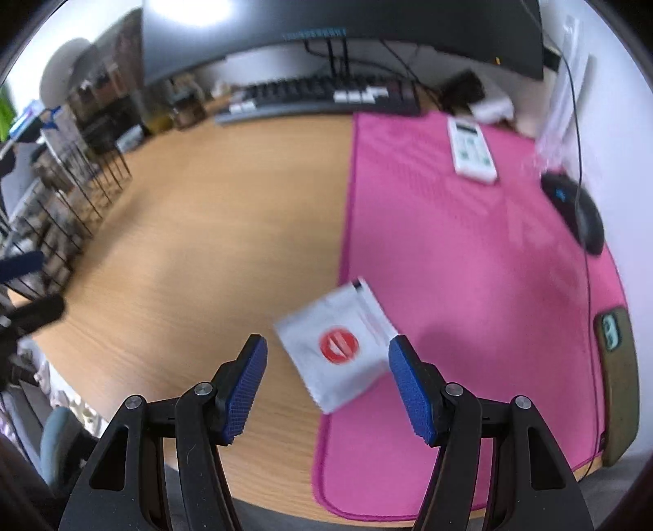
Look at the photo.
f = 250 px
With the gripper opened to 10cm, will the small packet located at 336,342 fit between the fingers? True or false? True.
